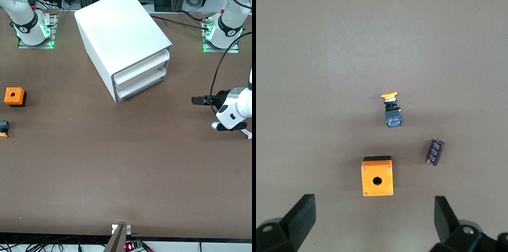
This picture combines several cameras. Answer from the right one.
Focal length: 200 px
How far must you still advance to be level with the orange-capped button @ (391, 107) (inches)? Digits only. 12.7
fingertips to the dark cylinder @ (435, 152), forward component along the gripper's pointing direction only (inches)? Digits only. 13.3
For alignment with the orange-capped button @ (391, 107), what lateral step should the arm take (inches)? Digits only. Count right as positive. 0.7
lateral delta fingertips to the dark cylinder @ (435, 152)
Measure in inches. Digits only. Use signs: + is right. 5.0
